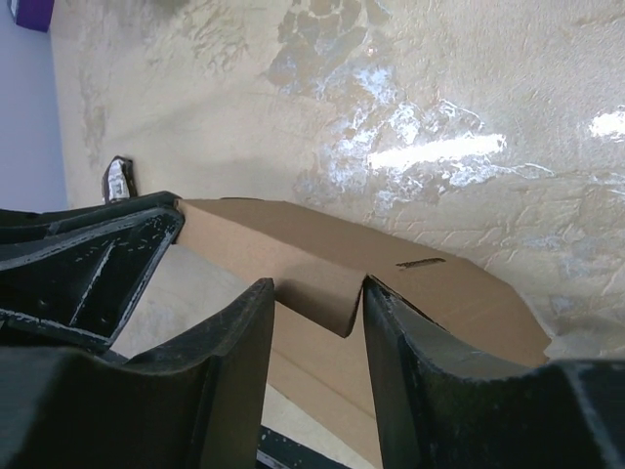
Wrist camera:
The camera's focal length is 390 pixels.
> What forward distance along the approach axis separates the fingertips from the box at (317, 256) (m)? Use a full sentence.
Looking down the gripper's axis, the fingertips are behind the box at (317, 256) by 0.005 metres.
